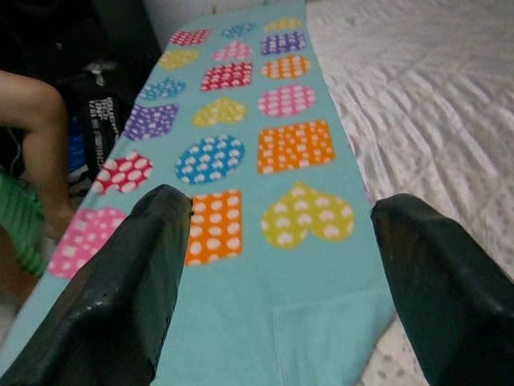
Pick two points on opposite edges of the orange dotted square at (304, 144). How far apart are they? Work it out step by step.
True size ≈ 13.4 cm
Endpoints: (259, 152), (331, 140)
Apparent size = √((331 − 259)² + (152 − 140)²) = 73 px
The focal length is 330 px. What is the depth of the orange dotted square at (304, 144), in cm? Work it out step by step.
Distance from the camera = focal length × true size / apparent size = 330 × 13.4 / 73 = 60.6 cm
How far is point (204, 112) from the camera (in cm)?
76.0
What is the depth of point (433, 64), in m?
0.732
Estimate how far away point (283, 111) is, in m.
0.705
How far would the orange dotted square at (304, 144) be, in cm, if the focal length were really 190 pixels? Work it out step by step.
Distance from the camera = focal length × true size / apparent size = 190 × 13.4 / 73 = 34.9 cm
